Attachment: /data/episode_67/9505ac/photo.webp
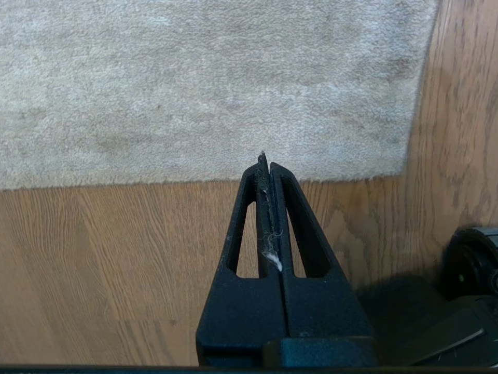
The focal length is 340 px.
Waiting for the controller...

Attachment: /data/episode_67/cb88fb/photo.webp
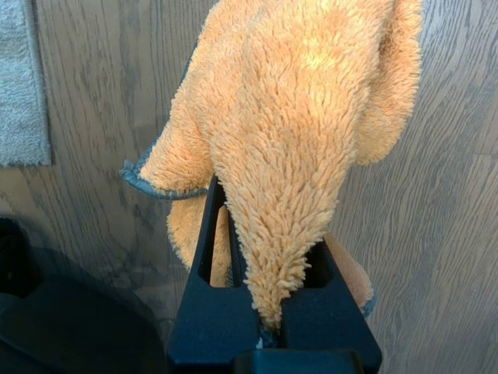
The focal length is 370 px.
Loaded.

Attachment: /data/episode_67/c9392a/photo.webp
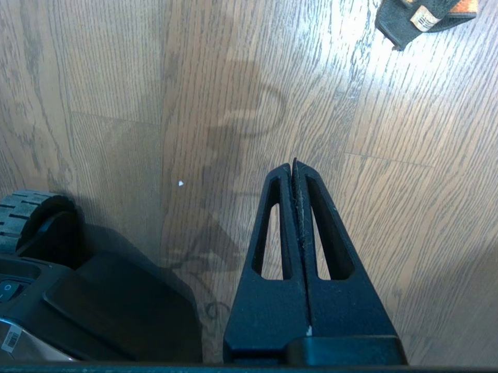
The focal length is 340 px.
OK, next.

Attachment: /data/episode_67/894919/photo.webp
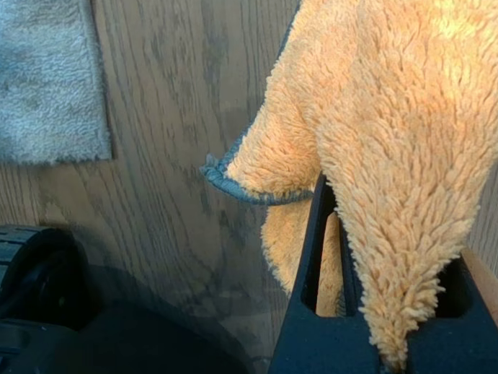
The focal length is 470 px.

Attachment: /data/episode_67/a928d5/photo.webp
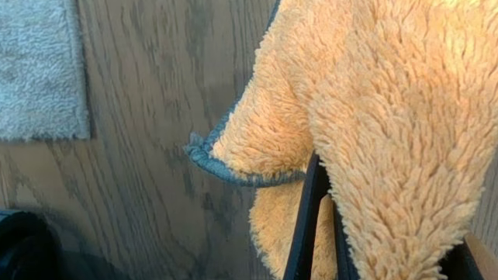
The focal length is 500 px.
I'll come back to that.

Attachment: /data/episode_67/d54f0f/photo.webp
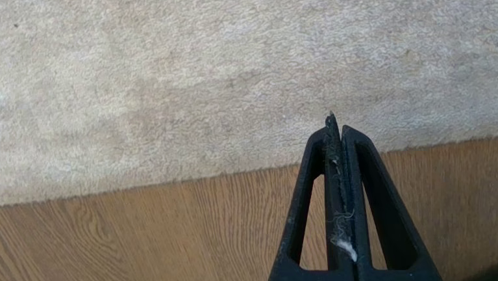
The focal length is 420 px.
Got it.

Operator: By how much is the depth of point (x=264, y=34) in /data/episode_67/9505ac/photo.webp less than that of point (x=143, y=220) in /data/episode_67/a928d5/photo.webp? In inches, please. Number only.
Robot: 4.9
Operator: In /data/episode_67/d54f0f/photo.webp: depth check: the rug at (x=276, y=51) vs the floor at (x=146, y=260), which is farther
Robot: floor
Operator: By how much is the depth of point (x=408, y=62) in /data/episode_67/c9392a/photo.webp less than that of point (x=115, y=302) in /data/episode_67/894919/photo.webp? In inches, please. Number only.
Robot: 8.1
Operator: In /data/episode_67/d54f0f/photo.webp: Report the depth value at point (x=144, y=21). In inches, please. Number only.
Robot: 18.3
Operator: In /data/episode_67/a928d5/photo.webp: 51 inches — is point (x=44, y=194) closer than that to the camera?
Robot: Yes
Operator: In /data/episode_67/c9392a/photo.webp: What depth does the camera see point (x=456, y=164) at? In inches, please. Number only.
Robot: 16.8
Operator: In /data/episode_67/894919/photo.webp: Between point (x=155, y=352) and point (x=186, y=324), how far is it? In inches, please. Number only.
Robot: 3.1
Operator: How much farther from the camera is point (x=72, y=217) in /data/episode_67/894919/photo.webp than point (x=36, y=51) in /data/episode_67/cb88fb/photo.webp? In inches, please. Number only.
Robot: 6.1
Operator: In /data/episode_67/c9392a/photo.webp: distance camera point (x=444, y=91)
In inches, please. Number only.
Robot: 15.6
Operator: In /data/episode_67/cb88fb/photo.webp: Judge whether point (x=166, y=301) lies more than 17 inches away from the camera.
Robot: Yes
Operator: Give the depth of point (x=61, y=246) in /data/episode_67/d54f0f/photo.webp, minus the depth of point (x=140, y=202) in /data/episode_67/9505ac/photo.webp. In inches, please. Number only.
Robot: 4.5
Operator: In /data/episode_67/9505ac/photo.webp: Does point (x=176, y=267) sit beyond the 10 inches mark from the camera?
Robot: Yes
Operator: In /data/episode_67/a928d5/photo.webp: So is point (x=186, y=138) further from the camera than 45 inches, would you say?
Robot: No
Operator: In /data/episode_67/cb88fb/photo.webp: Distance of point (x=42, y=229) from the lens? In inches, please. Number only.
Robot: 19.8
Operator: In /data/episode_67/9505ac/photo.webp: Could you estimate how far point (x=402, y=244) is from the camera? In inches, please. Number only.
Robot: 21.6
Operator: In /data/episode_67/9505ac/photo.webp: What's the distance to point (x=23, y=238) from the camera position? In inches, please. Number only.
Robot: 21.6
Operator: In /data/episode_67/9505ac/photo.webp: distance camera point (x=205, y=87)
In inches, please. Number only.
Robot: 17.2
